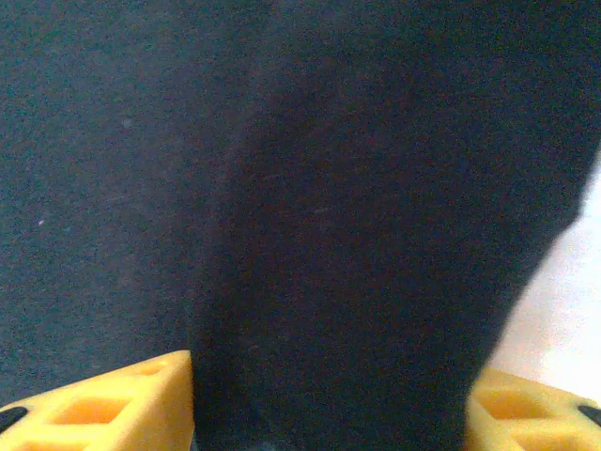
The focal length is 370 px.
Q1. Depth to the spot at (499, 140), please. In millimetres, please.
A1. Looks like 76 millimetres.

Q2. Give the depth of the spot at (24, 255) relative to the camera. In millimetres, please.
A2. It's roughly 113 millimetres from the lens.

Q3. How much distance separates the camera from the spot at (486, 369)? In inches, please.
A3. Around 3.1 inches.

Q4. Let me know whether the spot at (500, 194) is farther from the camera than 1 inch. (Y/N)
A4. Y

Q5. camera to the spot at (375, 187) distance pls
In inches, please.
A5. Close to 3.2 inches.

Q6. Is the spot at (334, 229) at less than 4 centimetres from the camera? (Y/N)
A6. N

